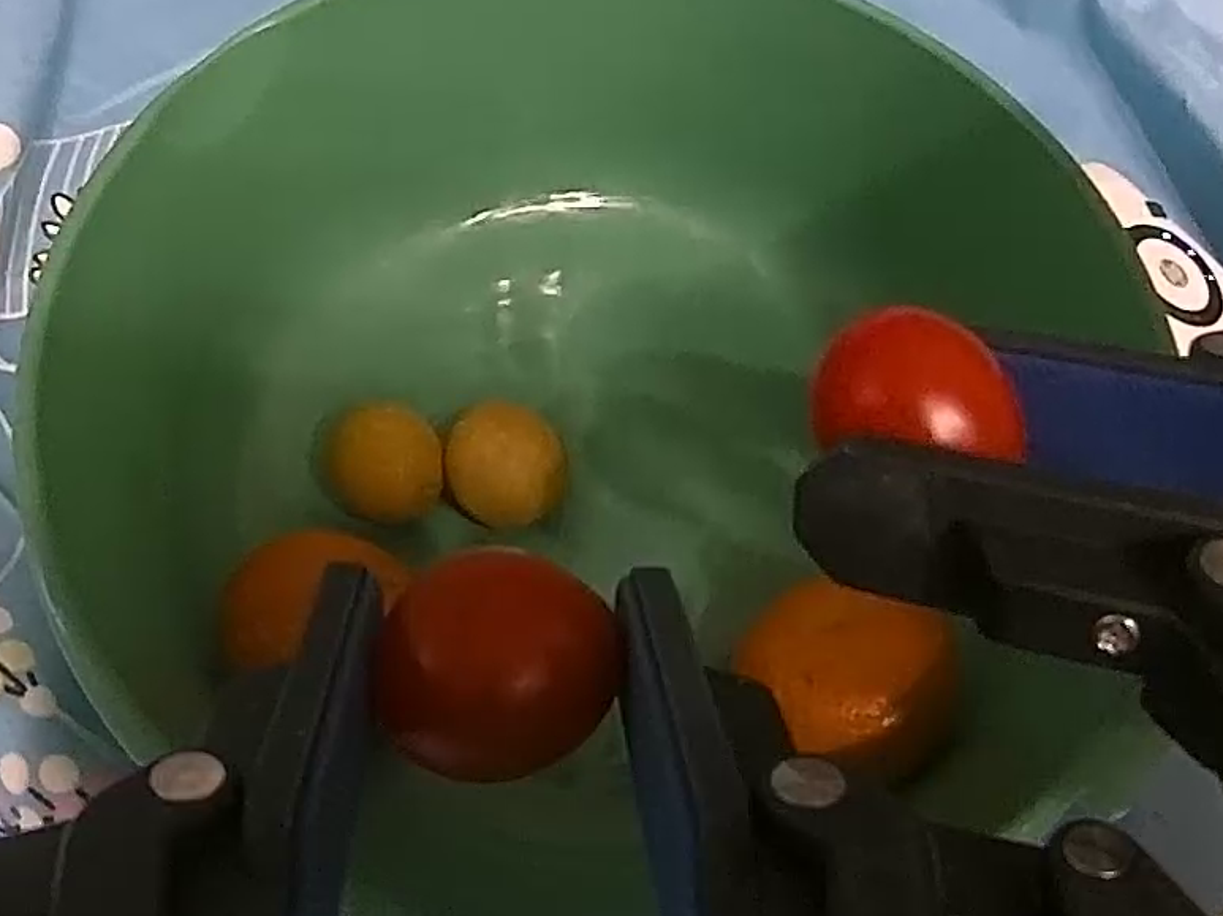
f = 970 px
the red tomato near (502, 657) width across: 1.1 inches
sensor-to-green bowl near (598, 185) distance: 9.7 inches
the red tomato near (502, 657) distance from lens: 4.0 inches
